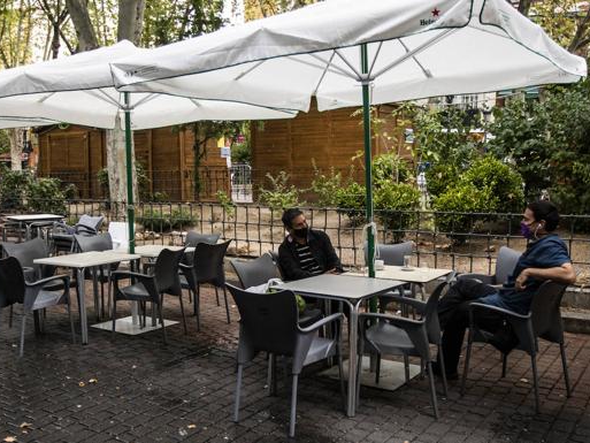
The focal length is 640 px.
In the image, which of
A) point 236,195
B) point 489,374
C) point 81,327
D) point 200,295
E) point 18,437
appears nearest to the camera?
point 18,437

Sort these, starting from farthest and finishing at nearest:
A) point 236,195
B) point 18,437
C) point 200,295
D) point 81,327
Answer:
point 236,195
point 200,295
point 81,327
point 18,437

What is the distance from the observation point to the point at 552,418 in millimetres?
4449

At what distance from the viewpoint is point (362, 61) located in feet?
17.3

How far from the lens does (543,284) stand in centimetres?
446

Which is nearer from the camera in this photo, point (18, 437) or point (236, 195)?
point (18, 437)

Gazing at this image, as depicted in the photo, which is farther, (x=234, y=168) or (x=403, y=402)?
(x=234, y=168)

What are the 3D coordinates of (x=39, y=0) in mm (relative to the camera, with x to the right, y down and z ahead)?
(-8081, -6989, 20121)

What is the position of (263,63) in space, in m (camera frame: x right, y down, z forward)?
(-0.31, -1.60, 6.46)

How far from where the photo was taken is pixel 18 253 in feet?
23.2

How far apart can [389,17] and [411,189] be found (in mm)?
6624

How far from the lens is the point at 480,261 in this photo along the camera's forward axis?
894 centimetres

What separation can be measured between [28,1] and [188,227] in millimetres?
15034

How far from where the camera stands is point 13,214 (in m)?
12.7

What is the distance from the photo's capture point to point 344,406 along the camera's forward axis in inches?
182

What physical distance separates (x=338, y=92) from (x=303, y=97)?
40 cm

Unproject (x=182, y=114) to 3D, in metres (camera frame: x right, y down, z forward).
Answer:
(-1.59, -1.51, 8.96)

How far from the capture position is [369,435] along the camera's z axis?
418 centimetres

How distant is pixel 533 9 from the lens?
1915cm

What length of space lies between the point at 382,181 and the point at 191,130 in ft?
31.2

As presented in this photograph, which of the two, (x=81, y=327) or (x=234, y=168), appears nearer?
(x=81, y=327)

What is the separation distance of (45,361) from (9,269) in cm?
96

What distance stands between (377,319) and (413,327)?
472mm
